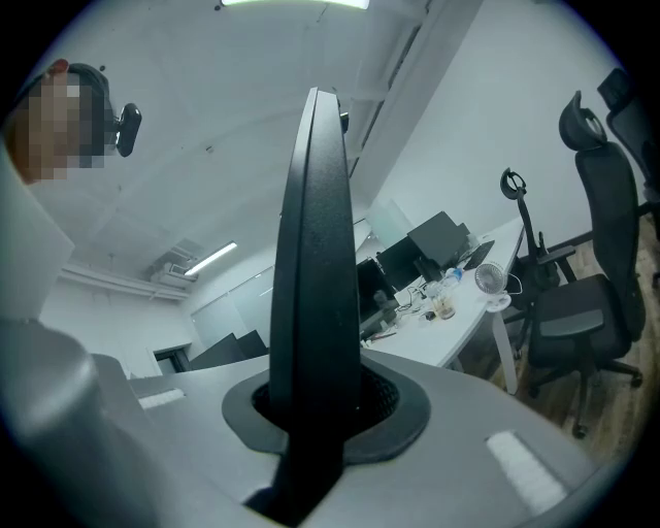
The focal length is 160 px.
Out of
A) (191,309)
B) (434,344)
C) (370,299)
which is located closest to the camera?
(434,344)

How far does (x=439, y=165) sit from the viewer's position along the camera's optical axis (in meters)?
1.867

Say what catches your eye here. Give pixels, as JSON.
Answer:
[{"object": "black keyboard", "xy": [479, 255]}]

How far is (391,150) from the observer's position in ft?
8.221

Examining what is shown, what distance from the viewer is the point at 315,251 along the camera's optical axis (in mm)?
68

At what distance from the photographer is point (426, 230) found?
3.686 feet

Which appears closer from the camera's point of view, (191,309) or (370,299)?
(370,299)

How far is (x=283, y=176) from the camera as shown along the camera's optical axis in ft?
9.400

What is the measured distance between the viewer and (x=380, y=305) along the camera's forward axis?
923 mm

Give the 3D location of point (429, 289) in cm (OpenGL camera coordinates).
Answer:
(46.4, -10.8, -65.1)

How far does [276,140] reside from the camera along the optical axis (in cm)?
207.7

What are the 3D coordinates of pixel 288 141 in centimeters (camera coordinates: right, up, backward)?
(-71.7, 213.4, -220.5)

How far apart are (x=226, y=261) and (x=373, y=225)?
378.0 centimetres

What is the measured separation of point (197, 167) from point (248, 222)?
6.109 feet

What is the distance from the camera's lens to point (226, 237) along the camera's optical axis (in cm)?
335.2

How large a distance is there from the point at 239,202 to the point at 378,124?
3.221 meters

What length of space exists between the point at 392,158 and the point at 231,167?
2938 mm

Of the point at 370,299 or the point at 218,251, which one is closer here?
the point at 370,299
